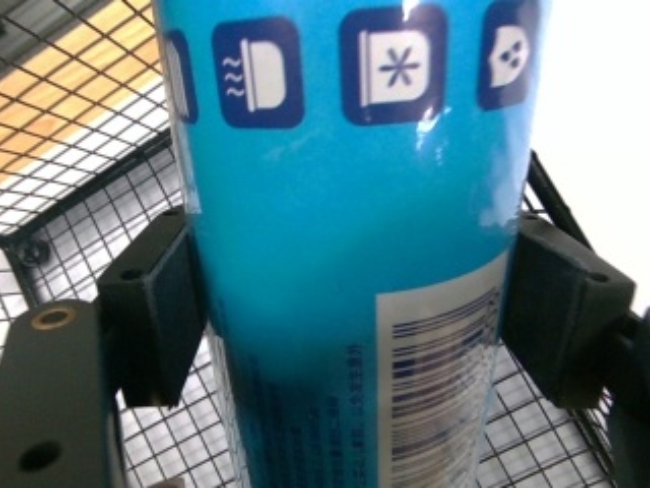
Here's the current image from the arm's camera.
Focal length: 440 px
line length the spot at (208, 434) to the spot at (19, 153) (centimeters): 14.7
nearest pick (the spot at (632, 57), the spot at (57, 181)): spot at (632, 57)
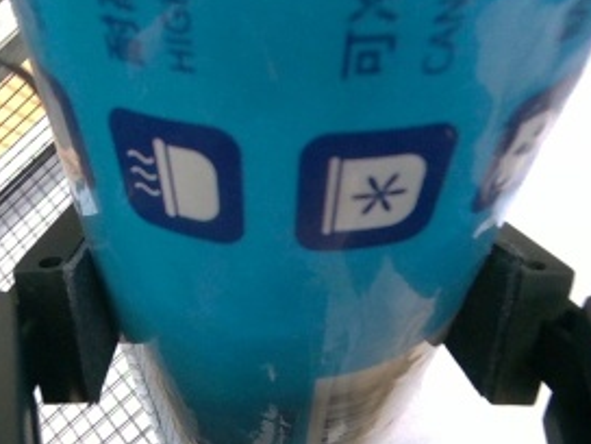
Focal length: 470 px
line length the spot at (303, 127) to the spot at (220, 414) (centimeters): 5.5
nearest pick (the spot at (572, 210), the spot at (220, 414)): spot at (220, 414)
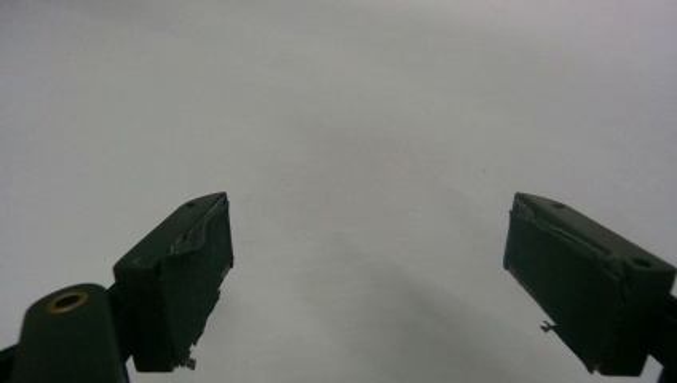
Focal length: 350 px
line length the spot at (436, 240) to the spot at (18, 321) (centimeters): 14.7
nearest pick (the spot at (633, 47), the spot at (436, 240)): spot at (436, 240)
